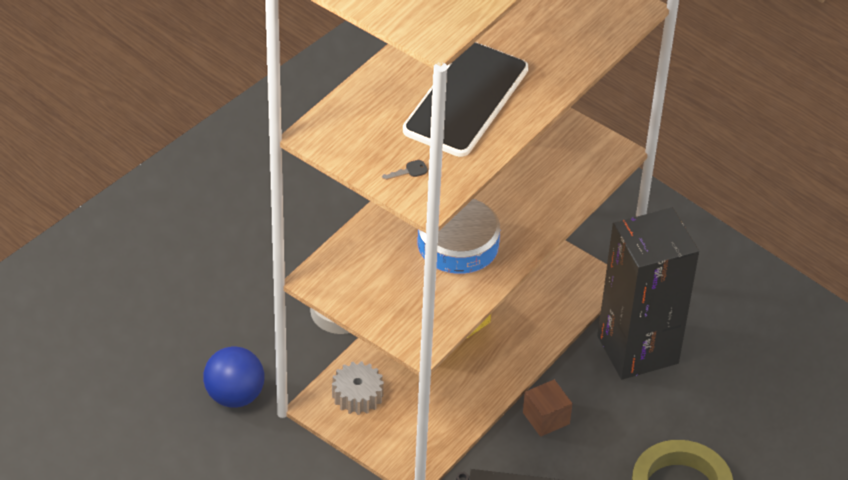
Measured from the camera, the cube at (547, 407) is two hundred forty-seven centimetres away.
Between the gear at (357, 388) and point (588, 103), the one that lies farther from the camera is point (588, 103).
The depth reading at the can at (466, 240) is two hundred thirty-four centimetres.
